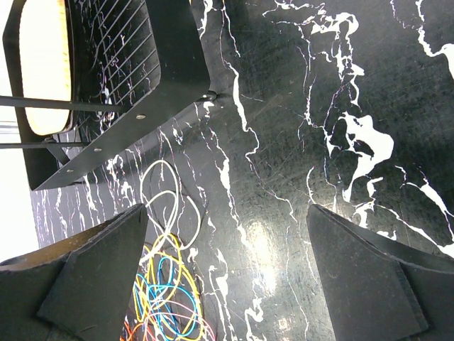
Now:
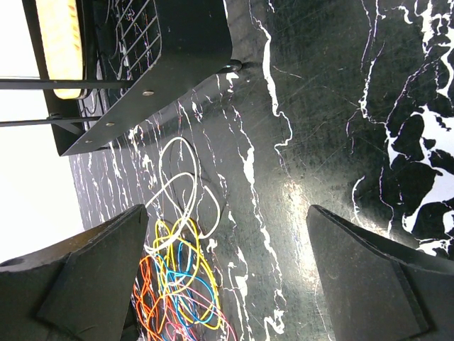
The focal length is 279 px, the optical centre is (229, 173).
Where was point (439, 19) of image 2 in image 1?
[346, 59]
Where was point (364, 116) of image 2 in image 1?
[309, 123]
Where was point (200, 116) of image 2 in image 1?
[180, 139]
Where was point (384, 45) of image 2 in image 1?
[316, 75]
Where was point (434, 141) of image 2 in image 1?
[354, 134]
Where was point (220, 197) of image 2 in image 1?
[200, 206]
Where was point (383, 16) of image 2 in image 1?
[313, 58]
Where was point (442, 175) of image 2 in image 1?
[362, 156]
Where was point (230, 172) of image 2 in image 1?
[209, 182]
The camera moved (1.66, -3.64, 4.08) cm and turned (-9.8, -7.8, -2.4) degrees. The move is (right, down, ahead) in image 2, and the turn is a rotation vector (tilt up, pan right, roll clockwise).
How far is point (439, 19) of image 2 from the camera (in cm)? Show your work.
In image 1: (346, 59)
Lens distortion: small
With the camera's turn undone = (346, 59) rotated by (9.8, 7.8, 2.4) degrees = (415, -6)
Disparity in y = -6 - 19 = -25 px
Pixels from centre = -6 - 173 = -179 px
Depth = (focal length * move down - pixels from centre * move ahead) / disparity = (279 * (-3.64) - (-179) * 4.08) / (-25) = (-1015.56 - (-730.32)) / (-25) = -285.24 / (-25) = 11.4 cm
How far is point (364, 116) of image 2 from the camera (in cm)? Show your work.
In image 1: (309, 123)
Lens distortion: small
With the camera's turn undone = (309, 123) rotated by (9.8, 7.8, 2.4) degrees = (361, 72)
Disparity in y = 72 - 116 = -44 px
Pixels from centre = 72 - 173 = -101 px
Depth = (focal length * move down - pixels from centre * move ahead) / disparity = (279 * (-3.64) - (-101) * 4.08) / (-44) = (-1015.56 - (-412.08)) / (-44) = -603.48 / (-44) = 13.7 cm
